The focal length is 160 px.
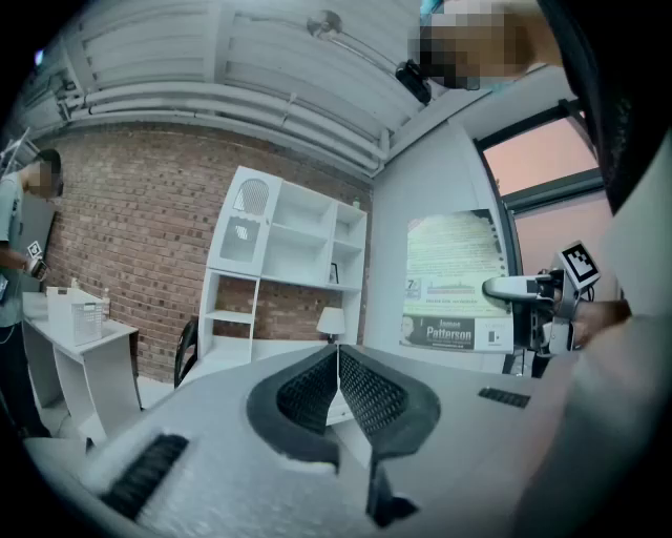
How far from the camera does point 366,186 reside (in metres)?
1.74

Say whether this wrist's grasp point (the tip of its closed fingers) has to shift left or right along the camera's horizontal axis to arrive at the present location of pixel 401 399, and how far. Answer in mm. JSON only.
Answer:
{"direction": "right", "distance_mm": 20}

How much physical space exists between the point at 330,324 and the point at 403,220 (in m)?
1.08

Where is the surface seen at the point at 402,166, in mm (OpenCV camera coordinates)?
(688, -1044, 1402)

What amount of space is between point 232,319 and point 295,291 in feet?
1.78

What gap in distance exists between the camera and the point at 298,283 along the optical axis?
962mm

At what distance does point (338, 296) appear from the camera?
1.39 metres

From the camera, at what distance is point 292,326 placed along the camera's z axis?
1170mm

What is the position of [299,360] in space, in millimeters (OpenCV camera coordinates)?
(-22, 56, 87)

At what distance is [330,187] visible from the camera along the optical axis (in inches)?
58.55

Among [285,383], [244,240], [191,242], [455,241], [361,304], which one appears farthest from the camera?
[361,304]

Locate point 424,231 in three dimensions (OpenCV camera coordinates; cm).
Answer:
(17.6, -7.2, 28.7)

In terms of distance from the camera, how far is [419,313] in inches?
9.14

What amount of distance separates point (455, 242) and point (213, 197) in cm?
145.2

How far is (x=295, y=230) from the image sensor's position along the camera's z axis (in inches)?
37.61

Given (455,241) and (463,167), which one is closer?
(455,241)

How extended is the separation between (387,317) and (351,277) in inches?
19.06

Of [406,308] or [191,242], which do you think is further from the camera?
[191,242]

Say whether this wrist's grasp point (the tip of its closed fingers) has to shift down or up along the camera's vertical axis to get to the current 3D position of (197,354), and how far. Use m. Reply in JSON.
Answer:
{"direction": "down", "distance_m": 0.402}

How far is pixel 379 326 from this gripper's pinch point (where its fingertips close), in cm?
139.0

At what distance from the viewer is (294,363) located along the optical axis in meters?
0.08

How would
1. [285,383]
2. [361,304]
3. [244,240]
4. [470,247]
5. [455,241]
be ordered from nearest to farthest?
[285,383]
[470,247]
[455,241]
[244,240]
[361,304]

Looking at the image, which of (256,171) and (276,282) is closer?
(256,171)

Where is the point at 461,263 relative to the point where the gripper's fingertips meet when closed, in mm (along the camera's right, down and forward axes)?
(199, -61, 112)

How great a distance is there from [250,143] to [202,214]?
2.674ft

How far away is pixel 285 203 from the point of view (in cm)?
117.3

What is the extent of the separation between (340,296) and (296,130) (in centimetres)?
149.3
